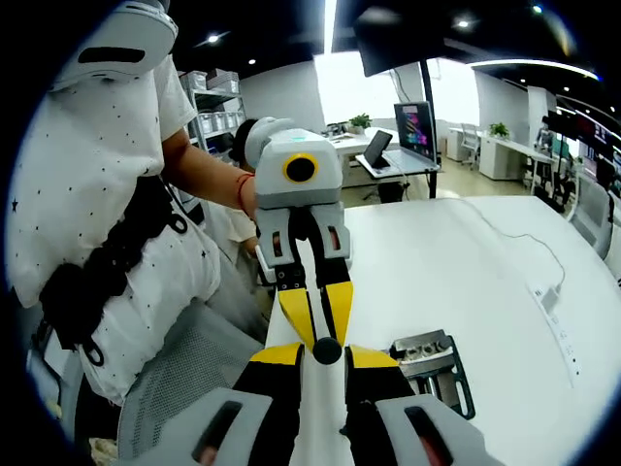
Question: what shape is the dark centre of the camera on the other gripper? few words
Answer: round, like a circle

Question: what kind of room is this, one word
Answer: office

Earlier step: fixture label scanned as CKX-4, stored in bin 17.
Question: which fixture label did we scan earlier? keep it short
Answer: CKX-4

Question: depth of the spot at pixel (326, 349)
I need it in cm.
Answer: 11.4 centimeters

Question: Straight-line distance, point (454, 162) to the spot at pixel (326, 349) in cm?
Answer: 451.1 centimeters

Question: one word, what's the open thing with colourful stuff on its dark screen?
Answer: laptop

